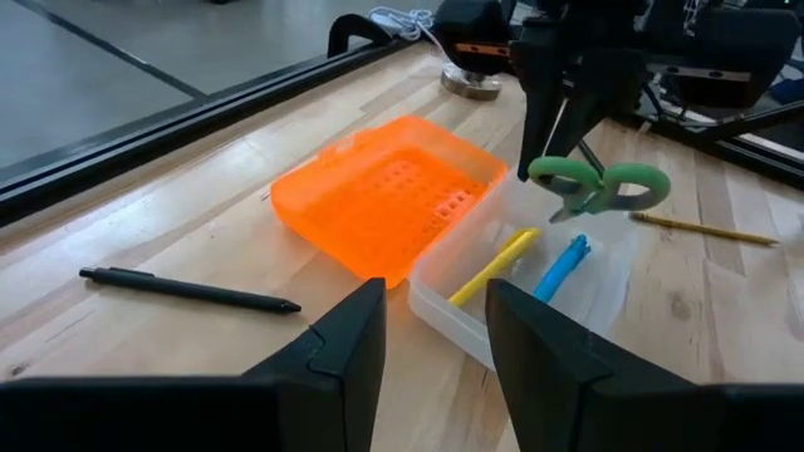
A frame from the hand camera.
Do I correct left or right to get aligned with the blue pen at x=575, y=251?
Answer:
right
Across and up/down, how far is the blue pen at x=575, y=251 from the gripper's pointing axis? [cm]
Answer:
right: 14.1, down: 8.6
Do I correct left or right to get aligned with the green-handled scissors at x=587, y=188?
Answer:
right
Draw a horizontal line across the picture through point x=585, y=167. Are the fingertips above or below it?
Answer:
below
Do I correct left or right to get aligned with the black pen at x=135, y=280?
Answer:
left
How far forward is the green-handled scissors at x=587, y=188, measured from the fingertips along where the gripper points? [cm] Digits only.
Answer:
13.7
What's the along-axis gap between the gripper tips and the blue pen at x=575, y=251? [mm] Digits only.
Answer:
235
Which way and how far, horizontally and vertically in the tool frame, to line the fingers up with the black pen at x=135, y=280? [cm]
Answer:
left: 19.0, down: 6.8
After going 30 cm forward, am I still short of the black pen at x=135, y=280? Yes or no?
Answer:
no
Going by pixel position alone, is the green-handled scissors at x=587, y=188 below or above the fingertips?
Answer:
above
